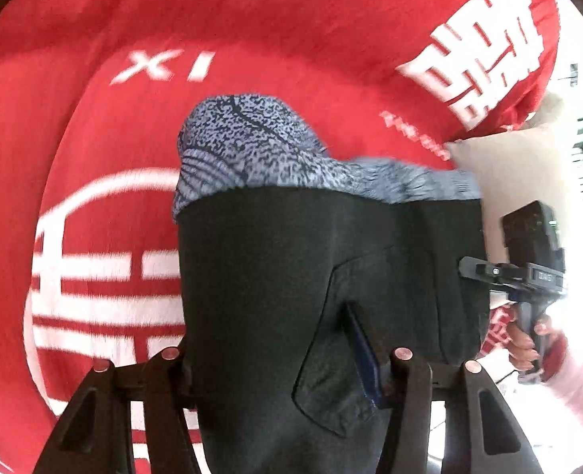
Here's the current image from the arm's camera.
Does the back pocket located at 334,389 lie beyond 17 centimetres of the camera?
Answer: No
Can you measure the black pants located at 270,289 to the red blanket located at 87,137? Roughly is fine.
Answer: 21 centimetres
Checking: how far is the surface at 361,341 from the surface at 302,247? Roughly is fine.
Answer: 4 centimetres
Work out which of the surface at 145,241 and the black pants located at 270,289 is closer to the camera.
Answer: The black pants located at 270,289
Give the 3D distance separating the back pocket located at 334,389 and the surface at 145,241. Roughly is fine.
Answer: 14 centimetres
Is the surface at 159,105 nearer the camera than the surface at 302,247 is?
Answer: No
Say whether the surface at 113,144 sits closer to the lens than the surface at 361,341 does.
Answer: No
